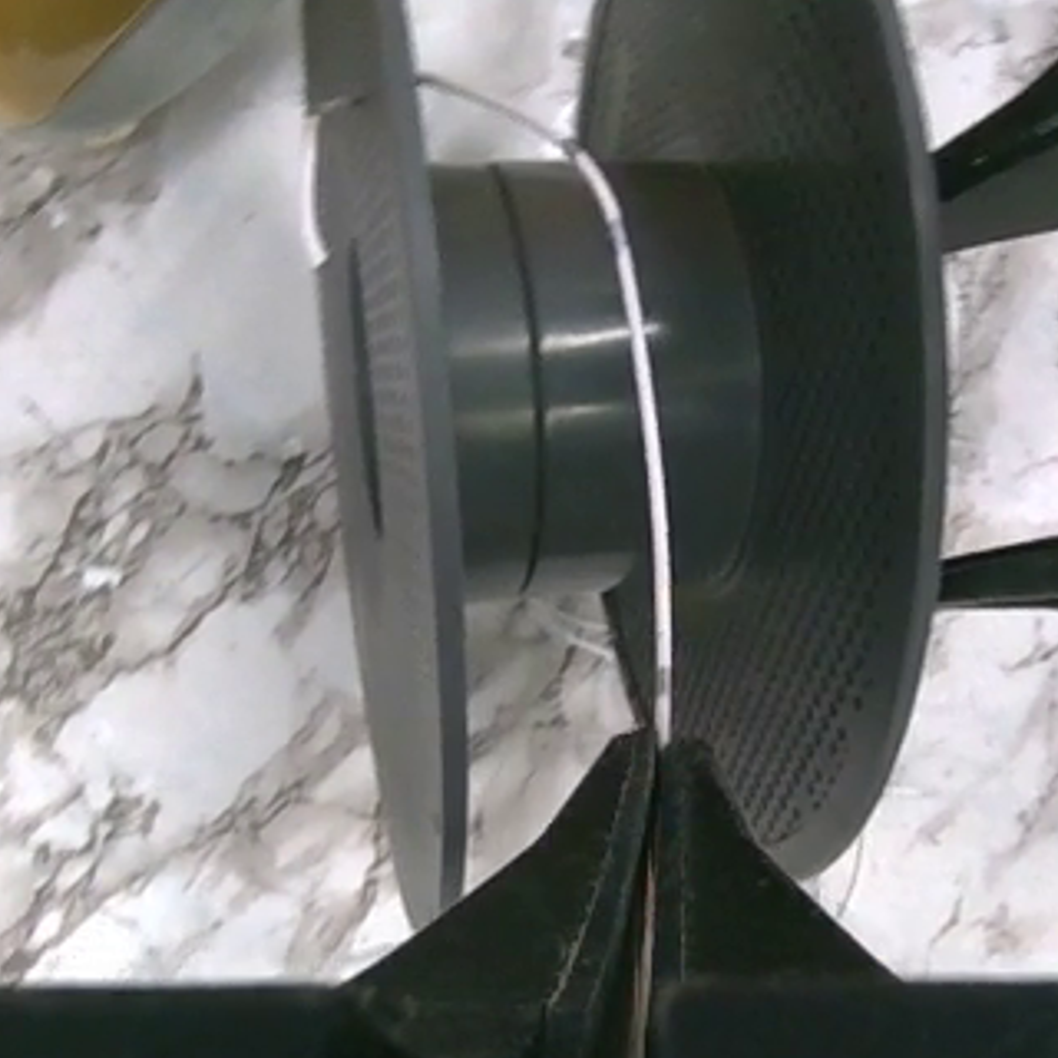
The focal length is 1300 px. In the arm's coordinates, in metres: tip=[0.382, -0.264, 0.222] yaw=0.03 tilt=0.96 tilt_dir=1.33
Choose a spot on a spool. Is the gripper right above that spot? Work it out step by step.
Spool: pixel (752, 123)
Where the gripper would land: (416, 700)
Error right in the image ~ 0.027 m
Error up in the image ~ 0.094 m
Image right, in the arm's axes = (cos(yaw), sin(yaw)) = (cos(0.03), sin(0.03)) = (1.000, 0.030)
Image up, in the arm's axes = (-sin(yaw), cos(yaw)) = (-0.030, 1.000)
Move = error right * image right + error up * image up = 0.027 * (1.000, 0.030) + 0.094 * (-0.030, 1.000) = (0.024, 0.095) m
New position = tip + move = (0.382, -0.264) + (0.024, 0.095) = (0.406, -0.169) m
Distance to move = sqrt(0.024**2 + 0.095**2) = 0.098 m
Lined up (within 0.02 m)? 0.098 >= 0.02, so no
